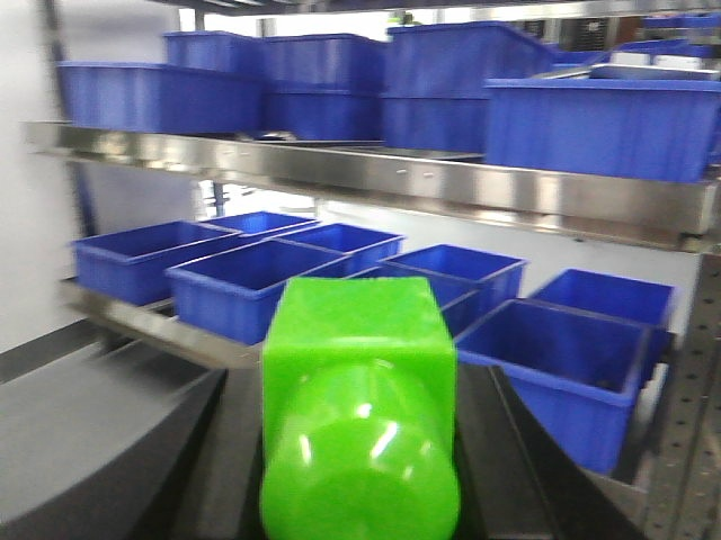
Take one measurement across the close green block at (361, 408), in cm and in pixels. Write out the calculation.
Actual size ~ 3.1 cm
Edge pixels: (264, 408), (455, 408)
Size in the image = 455 - 264 = 191 px
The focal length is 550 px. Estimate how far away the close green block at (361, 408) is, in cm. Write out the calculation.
Distance from the camera = focal length * actual size / size in the image = 550 * 3.1 / 191 = 8.9 cm
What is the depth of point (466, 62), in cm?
140.4
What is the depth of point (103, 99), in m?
1.50
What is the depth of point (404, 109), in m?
1.35
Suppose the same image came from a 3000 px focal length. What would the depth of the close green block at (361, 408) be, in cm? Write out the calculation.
Distance from the camera = focal length * actual size / size in the image = 3000 * 3.1 / 191 = 48.7 cm
